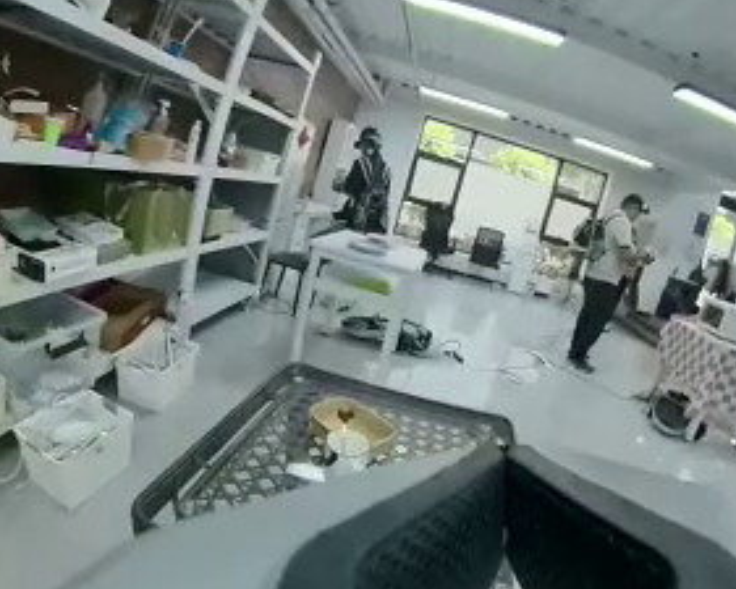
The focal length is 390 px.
**Question:** I need to know: is point (394,92) over 10 m from the camera? Return a boolean.
**Answer:** false

**Question:** Could you tell me how far apart point (399,132) and point (373,119) really are? Use a full sentence.
**Answer:** The direct distance between point (399,132) and point (373,119) works out to 0.4 m.

**Question:** Point (475,370) — depth? Use a full sentence.
**Answer:** The picture puts point (475,370) at a depth of 3.0 m.

**Question:** Tell me the distance between the camera and point (373,119). Use a full sentence.
**Answer:** The picture puts point (373,119) at a depth of 5.2 m.

**Question:** How much distance separates the camera from point (378,265)? Use a full sentence.
**Answer:** The distance from the camera to point (378,265) comes out to 2.2 m.

**Question:** Tell me the distance between the camera and point (399,132). Use a full sentence.
**Answer:** The distance from the camera to point (399,132) is 5.2 m.

**Question:** Say how far point (378,265) is from point (333,359). Use a full sentence.
**Answer:** The vector from point (378,265) to point (333,359) has a length of 0.9 m.

